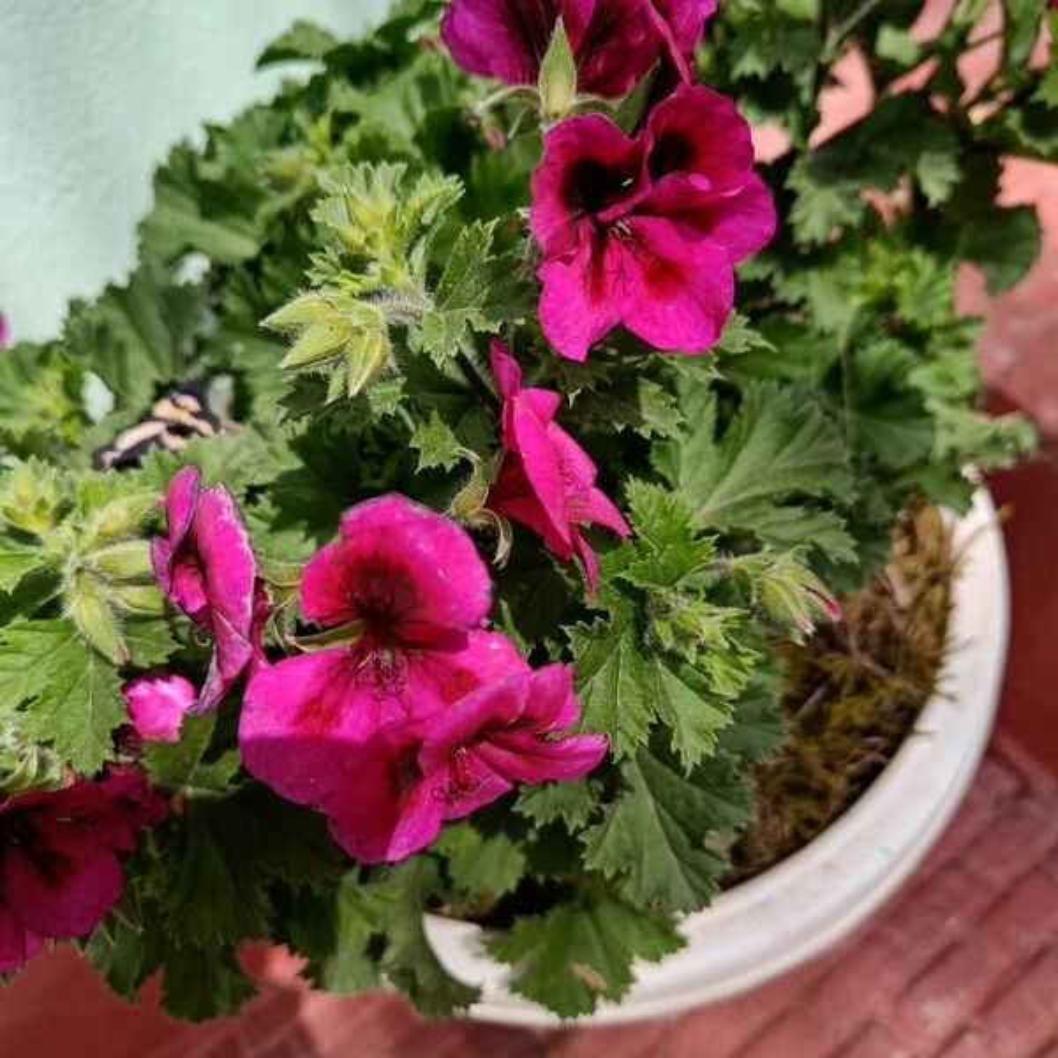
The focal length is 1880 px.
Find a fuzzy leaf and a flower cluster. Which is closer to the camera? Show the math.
Fuzzy leaf: pixel (755, 459), depth ≈ 58.4 cm
Flower cluster: pixel (406, 690), depth ≈ 44.3 cm
Comparison: 44.3 < 58.4
Answer: flower cluster
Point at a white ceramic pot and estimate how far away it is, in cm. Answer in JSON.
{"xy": [840, 854], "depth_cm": 63.9}
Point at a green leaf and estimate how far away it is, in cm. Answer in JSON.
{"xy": [582, 953], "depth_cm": 60.9}
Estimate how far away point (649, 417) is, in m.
0.505
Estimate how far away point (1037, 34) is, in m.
0.609
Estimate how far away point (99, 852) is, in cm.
49.4
